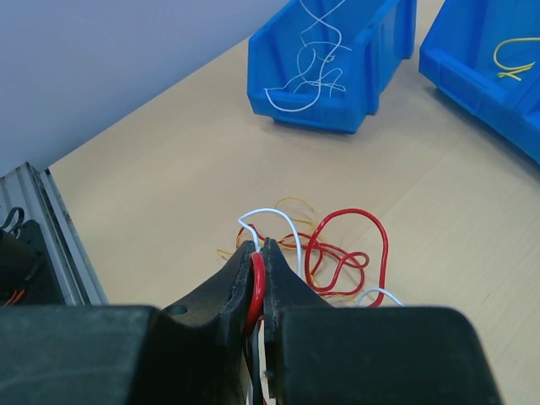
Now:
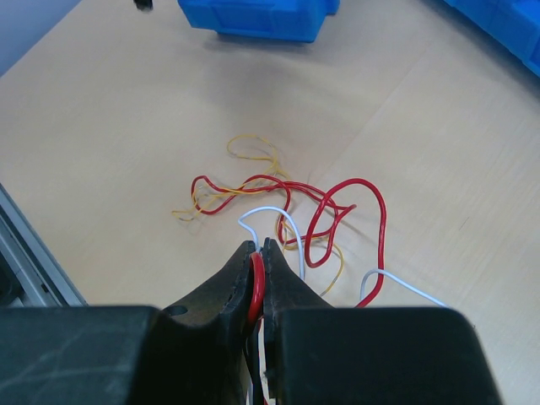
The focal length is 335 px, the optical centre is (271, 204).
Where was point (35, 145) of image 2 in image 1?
[109, 193]
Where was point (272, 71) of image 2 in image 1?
[318, 153]
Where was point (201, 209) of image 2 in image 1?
hidden
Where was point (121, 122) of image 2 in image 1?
[184, 182]
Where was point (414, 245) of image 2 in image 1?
hidden
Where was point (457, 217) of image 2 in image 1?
[480, 290]
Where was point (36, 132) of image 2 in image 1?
[112, 183]
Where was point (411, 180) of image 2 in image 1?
[436, 252]
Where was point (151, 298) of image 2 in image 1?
hidden
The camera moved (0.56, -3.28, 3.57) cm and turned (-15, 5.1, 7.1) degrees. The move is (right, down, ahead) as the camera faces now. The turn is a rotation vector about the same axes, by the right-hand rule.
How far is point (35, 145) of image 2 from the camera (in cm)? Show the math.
Same point in image 1: (109, 193)
Lens distortion: small
With the camera's turn undone = (109, 193) rotated by (15, -5.1, -7.1) degrees = (58, 124)
Disparity in x = 58 - 35 = 23 px
Pixels from centre = 58 - 271 = -213 px
Depth = (focal length × move right - pixels from centre × move ahead) / disparity = (335 × 0.56 - (-213) × 3.57) / 23 = (187.6 - (-760.41)) / 23 = 948.01 / 23 = 41.2 cm
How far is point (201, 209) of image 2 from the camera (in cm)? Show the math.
Same point in image 1: hidden, so can't triangulate
Depth by eye ≈ 30.8 cm
